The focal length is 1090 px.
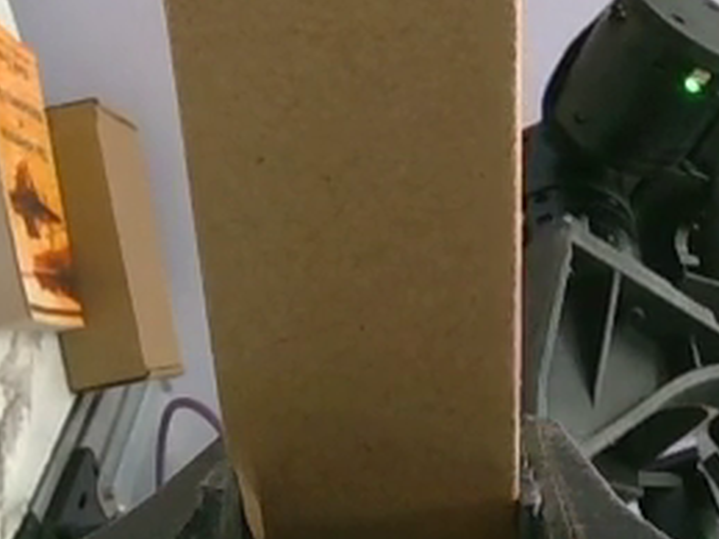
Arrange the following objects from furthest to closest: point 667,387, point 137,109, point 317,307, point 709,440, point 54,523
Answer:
point 137,109
point 54,523
point 709,440
point 667,387
point 317,307

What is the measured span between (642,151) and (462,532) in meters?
0.31

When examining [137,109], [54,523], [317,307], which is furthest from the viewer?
[137,109]

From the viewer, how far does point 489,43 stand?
3.72 inches

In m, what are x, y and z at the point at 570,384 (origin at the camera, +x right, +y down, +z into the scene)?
(0.062, 0.034, 0.316)

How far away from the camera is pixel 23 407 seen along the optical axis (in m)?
0.62

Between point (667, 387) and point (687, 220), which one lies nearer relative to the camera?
point (667, 387)

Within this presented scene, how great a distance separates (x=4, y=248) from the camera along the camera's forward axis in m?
0.60

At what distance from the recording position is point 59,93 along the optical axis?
2.628ft

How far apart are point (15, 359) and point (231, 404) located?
545 mm

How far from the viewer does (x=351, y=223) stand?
0.10 m

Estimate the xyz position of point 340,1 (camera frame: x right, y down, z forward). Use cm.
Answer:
(-0.1, -2.3, 9.4)

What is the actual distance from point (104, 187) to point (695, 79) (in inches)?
16.84

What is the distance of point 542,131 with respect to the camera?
0.44 m

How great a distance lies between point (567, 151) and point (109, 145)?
391mm

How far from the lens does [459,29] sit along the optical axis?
0.09m

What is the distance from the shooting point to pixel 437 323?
0.10 meters

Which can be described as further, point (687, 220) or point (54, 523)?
point (54, 523)

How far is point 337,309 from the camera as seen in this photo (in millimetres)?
105

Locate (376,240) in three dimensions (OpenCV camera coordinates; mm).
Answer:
(2, -3, 102)

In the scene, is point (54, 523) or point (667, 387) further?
point (54, 523)

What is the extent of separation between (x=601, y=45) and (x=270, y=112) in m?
0.32

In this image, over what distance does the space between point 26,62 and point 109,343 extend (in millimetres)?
180
